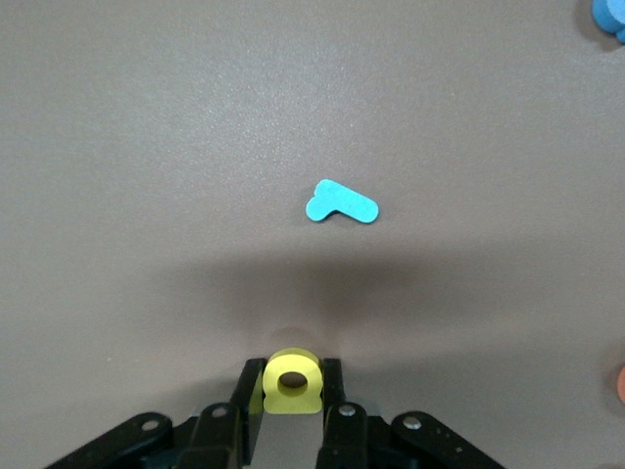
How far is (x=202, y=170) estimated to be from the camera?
0.148 meters

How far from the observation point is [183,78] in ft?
0.474

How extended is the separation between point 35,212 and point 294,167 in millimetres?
104

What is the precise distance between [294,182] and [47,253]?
0.339ft

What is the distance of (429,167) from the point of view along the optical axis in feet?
0.487

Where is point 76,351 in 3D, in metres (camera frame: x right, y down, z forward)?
(-0.098, 0.046, 0.155)

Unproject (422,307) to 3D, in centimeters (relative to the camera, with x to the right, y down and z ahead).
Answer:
(4.3, 2.8, 15.4)

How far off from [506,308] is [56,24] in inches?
8.18

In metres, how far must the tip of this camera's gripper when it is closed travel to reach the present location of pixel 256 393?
0.026

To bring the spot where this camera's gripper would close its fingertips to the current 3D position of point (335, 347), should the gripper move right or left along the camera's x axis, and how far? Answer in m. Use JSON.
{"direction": "right", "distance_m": 0.018}

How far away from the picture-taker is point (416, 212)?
150 mm

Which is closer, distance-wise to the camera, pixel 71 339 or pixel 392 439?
pixel 392 439

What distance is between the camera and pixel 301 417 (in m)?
0.158

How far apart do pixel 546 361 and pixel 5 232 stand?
0.227m

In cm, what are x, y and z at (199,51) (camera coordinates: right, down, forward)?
(-4.4, -7.2, 14.4)

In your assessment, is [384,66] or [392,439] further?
[384,66]

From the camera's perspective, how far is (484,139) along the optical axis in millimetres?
147

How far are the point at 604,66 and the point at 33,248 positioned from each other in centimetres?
23.5

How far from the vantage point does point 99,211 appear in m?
0.149

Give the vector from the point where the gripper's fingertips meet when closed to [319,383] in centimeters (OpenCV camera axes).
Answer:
(1.2, -0.4, -1.3)

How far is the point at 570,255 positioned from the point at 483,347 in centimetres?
5.1

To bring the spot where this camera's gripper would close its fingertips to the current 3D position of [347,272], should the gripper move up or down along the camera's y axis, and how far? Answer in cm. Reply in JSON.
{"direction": "up", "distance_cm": 4.9}

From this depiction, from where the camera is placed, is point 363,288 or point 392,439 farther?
point 363,288

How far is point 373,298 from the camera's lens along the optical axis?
15.3 centimetres

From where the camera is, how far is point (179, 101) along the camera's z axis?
0.145 metres
